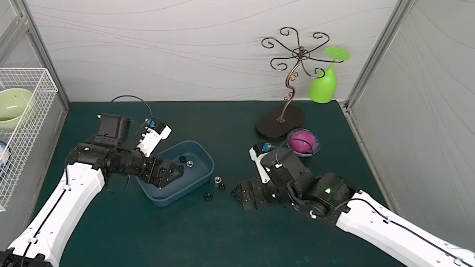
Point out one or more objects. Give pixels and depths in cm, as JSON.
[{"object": "dark metal jewelry stand", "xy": [275, 125], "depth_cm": 115.9}, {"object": "green plastic goblet", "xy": [321, 90], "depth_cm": 97.3}, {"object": "green ceramic bowl", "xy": [4, 109], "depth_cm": 72.9}]
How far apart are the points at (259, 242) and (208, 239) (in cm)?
14.9
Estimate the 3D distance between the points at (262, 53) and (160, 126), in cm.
58.4
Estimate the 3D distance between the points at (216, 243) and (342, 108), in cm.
78.3
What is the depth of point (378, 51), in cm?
104.8
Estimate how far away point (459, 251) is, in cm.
44.2
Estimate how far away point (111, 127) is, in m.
0.629
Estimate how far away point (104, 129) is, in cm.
62.9
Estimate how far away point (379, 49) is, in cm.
104.0
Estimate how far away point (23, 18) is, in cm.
93.1
